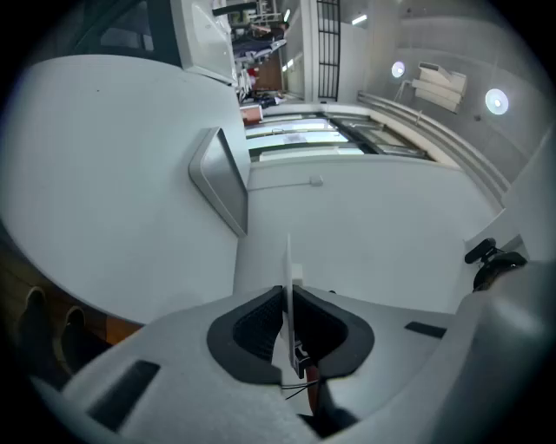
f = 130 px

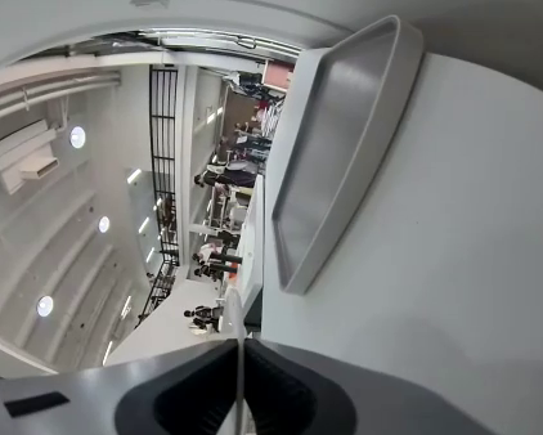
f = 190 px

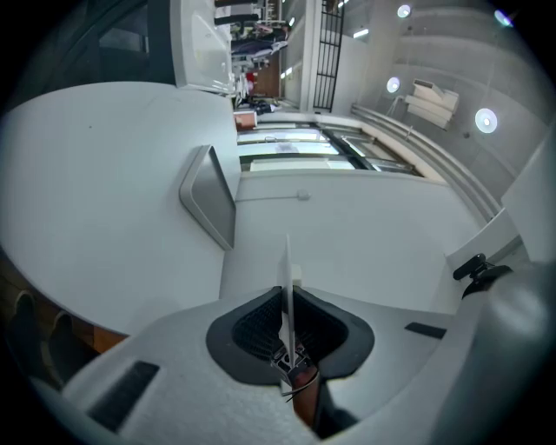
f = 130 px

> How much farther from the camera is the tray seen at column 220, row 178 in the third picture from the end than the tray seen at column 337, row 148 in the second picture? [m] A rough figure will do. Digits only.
0.16
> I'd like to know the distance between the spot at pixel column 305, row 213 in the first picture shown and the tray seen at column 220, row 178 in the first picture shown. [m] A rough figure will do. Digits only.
0.55
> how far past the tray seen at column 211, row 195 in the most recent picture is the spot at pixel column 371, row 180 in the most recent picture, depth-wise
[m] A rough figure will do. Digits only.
0.75
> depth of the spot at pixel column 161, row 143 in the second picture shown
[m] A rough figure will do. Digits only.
4.46
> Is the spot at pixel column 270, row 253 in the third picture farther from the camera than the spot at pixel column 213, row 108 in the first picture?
Yes
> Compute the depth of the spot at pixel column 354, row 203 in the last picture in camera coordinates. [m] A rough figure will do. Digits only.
1.00
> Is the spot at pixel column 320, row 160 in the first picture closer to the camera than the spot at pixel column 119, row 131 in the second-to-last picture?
Yes
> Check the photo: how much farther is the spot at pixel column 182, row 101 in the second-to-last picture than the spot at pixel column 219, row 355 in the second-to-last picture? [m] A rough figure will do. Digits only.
3.92
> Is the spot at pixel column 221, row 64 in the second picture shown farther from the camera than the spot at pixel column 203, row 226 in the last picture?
Yes
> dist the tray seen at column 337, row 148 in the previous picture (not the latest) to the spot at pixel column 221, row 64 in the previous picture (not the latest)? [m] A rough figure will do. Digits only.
4.02
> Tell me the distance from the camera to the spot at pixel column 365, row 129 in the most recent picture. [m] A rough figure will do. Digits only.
3.23
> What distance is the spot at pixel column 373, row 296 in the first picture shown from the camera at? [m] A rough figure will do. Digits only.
0.54
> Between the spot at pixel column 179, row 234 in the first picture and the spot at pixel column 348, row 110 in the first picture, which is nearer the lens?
spot at pixel column 179, row 234 in the first picture
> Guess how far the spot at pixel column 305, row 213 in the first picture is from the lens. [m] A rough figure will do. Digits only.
0.82
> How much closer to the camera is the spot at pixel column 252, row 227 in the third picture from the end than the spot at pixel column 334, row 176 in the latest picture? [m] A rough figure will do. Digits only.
0.41
